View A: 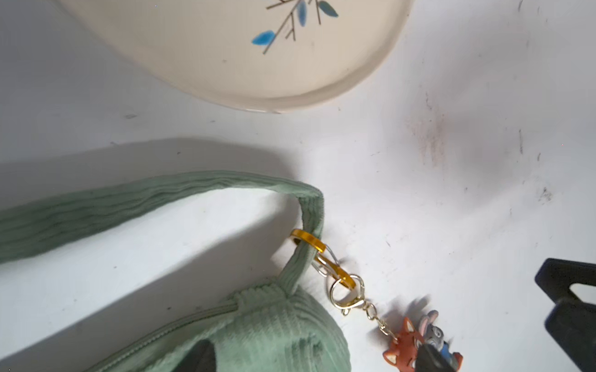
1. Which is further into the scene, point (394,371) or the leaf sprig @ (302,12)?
Point (394,371)
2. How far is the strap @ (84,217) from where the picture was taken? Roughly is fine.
13 cm
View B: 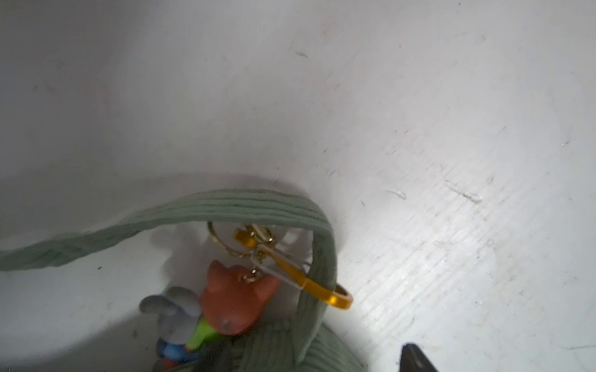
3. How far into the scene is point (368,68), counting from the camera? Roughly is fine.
12 cm
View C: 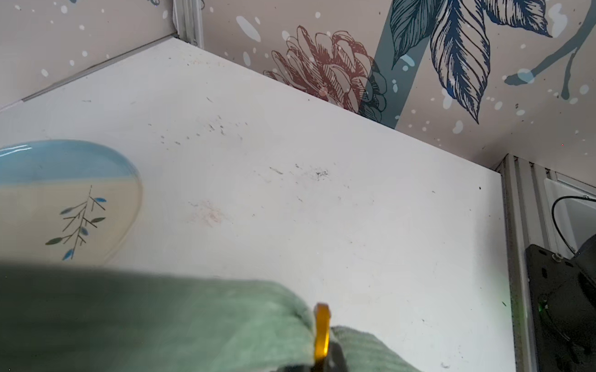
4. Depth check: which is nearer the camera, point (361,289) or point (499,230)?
Point (361,289)
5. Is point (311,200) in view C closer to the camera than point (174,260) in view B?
No
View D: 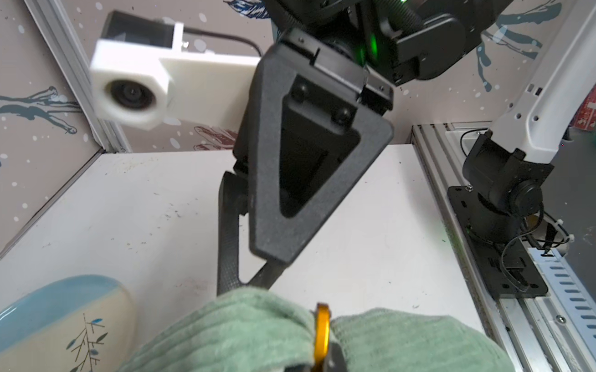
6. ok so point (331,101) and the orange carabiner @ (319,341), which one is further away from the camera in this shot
Point (331,101)
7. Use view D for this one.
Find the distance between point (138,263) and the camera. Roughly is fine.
48 cm
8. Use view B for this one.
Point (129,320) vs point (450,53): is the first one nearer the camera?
No
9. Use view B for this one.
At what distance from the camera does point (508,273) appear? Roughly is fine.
13 cm
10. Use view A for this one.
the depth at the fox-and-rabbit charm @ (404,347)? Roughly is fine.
19 cm
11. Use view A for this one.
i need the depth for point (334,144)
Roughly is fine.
18 cm
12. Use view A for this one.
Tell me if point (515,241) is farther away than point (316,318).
Yes
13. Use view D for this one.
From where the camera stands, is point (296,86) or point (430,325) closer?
Point (430,325)
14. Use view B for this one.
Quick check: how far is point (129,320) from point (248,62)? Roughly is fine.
13 cm
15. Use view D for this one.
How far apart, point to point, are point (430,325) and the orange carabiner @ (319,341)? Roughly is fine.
4 cm
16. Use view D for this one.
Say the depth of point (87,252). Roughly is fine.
51 cm
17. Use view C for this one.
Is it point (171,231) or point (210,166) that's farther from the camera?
Point (210,166)
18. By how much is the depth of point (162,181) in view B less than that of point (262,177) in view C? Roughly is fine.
30 cm
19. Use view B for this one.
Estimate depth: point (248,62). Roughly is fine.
12 cm
